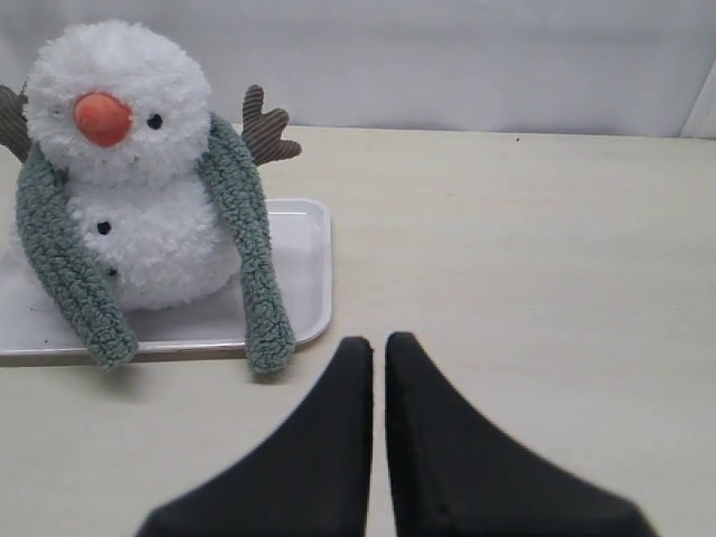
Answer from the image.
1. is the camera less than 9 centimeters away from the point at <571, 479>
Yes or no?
yes
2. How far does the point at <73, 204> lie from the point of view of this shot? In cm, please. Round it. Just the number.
34
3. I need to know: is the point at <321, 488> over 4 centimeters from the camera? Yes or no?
yes
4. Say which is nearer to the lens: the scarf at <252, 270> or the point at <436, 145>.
scarf at <252, 270>
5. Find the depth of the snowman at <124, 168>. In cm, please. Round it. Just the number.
33
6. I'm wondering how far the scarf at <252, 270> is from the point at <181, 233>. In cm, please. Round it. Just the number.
5
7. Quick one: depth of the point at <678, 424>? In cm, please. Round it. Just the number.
34
